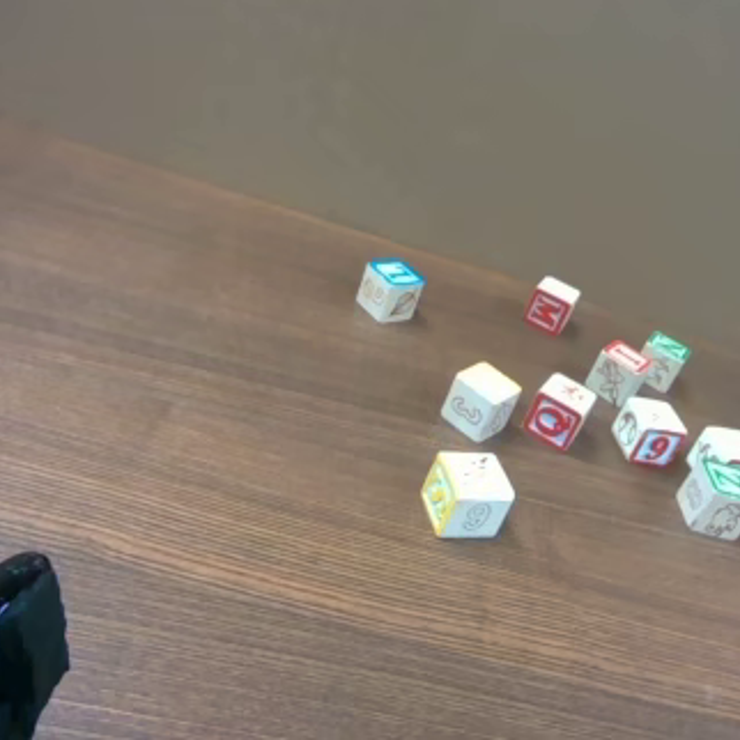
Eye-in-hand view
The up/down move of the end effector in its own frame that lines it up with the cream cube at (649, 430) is 17.8cm down.
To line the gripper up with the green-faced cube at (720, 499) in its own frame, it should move 15.8cm to the right and 19.1cm down.
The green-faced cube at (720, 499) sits 35.4cm from the gripper's fingertips.
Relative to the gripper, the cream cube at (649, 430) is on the right.
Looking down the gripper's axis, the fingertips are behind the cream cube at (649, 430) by 30.2cm.
